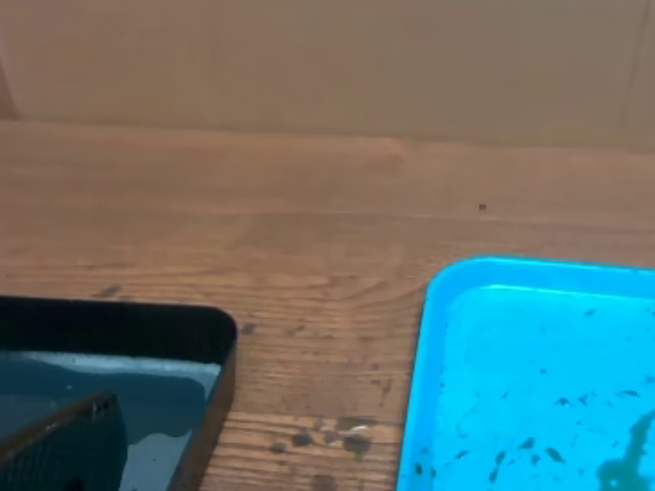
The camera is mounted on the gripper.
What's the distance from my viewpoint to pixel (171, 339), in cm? 33.4 cm
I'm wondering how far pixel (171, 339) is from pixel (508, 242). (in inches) 9.8 in
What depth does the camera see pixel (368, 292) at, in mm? 393 mm
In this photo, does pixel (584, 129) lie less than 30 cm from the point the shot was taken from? no
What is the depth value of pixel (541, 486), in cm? 25.8 cm
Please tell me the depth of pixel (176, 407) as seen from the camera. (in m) 0.316 m
